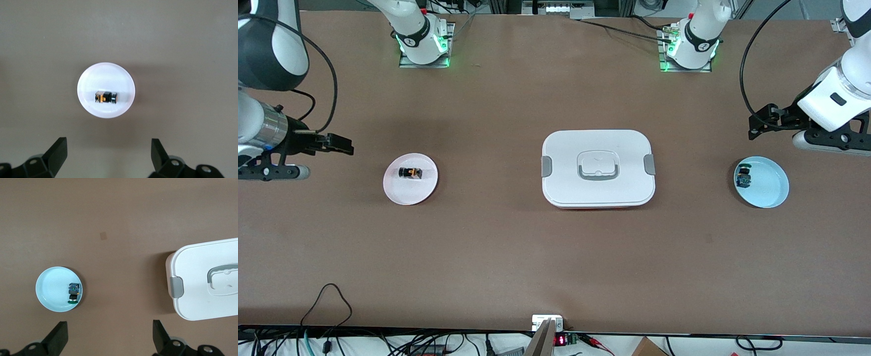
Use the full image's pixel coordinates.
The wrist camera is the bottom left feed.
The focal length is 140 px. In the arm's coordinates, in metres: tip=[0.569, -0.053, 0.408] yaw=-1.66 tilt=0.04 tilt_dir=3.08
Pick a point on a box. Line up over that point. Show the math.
Box: pixel (201, 303)
Going straight down, the gripper lands at: (117, 270)
Gap right in the image ≈ 0.256 m
Gap up in the image ≈ -0.085 m
Image right, in the arm's axes = (cos(yaw), sin(yaw)) = (cos(-1.66), sin(-1.66)) = (-0.089, -0.996)
Image up, in the arm's axes = (-sin(yaw), cos(yaw)) = (0.996, -0.089)
Move = gap right * image right + gap up * image up = 0.256 * (-0.089, -0.996) + (-0.085) * (0.996, -0.089) = (-0.107, -0.247) m
Goal = tip + move = (0.569, -0.053) + (-0.107, -0.247) = (0.462, -0.300) m
Distance to move = sqrt((-0.107)^2 + (-0.247)^2) = 0.269 m
Lined up before moving (within 0.02 m)? 0.269 >= 0.02, so no
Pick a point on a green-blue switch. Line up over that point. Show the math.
Green-blue switch: pixel (74, 293)
Going straight down, the gripper lands at: (117, 270)
Gap right in the image ≈ -0.169 m
Gap up in the image ≈ -0.080 m
Image right, in the arm's axes = (cos(yaw), sin(yaw)) = (cos(-1.66), sin(-1.66)) = (-0.089, -0.996)
Image up, in the arm's axes = (-sin(yaw), cos(yaw)) = (0.996, -0.089)
Move = gap right * image right + gap up * image up = -0.169 * (-0.089, -0.996) + (-0.080) * (0.996, -0.089) = (-0.065, 0.175) m
Goal = tip + move = (0.569, -0.053) + (-0.065, 0.175) = (0.504, 0.122) m
Distance to move = sqrt((-0.065)^2 + 0.175^2) = 0.187 m
Lined up before moving (within 0.02 m)? 0.187 >= 0.02, so no
